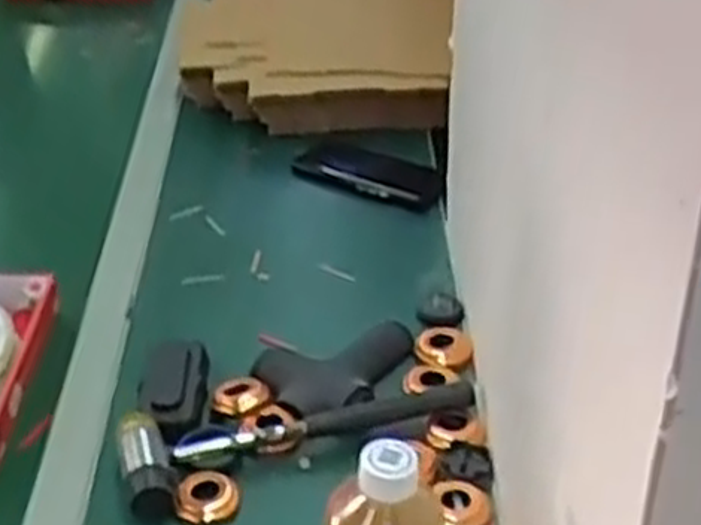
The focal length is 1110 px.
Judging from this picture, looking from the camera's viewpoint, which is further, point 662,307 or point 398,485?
point 398,485

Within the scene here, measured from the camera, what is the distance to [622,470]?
1.658ft

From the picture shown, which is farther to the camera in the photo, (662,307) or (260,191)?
(260,191)

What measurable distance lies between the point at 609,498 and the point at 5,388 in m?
0.52

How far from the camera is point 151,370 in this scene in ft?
2.90

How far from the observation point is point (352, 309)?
100.8 cm

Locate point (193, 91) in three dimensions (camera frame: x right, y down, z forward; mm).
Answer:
(-187, -202, 1340)

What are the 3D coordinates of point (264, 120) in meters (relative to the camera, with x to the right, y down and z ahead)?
(-0.099, -0.163, 1.296)

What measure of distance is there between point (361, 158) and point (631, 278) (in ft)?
2.58

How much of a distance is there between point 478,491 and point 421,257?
1.015ft

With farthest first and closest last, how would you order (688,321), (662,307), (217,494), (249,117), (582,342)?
(249,117)
(217,494)
(582,342)
(662,307)
(688,321)

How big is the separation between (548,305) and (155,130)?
0.81 m

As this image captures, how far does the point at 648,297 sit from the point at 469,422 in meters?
0.42

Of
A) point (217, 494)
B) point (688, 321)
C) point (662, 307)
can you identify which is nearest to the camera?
point (688, 321)

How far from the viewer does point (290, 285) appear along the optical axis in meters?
1.05

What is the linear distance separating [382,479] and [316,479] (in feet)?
0.90

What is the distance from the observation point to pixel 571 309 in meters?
0.55

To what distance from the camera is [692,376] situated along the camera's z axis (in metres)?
0.39

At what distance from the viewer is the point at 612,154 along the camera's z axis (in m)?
0.43

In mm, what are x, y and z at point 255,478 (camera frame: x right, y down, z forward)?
(-71, 161, 822)

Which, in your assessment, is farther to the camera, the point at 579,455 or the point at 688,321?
the point at 579,455

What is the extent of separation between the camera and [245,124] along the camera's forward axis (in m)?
1.31

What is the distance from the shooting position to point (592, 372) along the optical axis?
1.728ft
